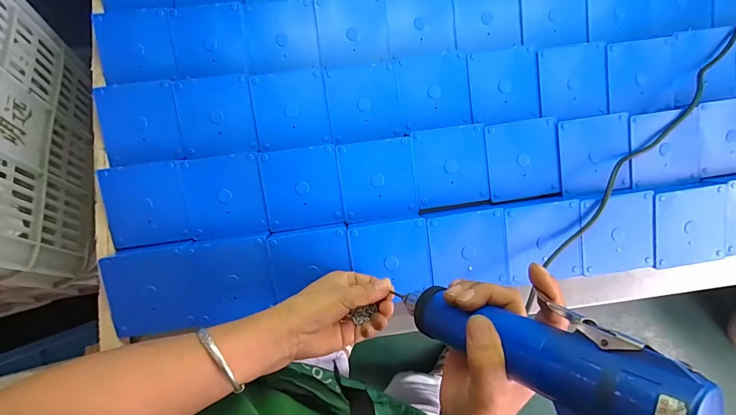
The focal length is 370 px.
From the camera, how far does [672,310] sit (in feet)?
3.893

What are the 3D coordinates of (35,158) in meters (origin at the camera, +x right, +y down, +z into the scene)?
(-0.471, -0.069, 0.526)

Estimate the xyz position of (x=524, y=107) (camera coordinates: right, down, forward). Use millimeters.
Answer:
(201, -128, 473)

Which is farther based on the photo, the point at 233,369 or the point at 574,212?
the point at 574,212

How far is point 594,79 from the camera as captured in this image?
0.471 m

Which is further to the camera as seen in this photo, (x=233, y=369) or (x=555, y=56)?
(x=555, y=56)

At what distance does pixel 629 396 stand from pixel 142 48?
0.577m

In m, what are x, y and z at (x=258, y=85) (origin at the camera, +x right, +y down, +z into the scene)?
(-0.131, -0.147, 0.445)

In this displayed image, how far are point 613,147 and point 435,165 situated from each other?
0.732 ft

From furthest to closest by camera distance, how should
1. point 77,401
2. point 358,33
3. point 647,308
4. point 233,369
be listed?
point 647,308 → point 358,33 → point 233,369 → point 77,401

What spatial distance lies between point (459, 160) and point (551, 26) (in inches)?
9.14

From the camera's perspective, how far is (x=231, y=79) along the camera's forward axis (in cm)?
44.5

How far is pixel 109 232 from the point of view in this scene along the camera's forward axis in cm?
43.2

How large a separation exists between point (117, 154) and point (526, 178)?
497 mm

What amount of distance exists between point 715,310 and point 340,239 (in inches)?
55.24

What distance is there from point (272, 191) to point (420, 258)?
0.189 metres

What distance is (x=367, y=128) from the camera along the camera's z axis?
46.5 cm

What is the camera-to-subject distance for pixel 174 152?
1.488ft

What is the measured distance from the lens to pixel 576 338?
0.702 feet

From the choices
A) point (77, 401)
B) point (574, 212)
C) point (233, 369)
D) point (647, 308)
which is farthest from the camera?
point (647, 308)

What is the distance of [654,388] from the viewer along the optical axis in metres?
0.172

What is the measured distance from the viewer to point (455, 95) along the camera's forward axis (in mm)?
467
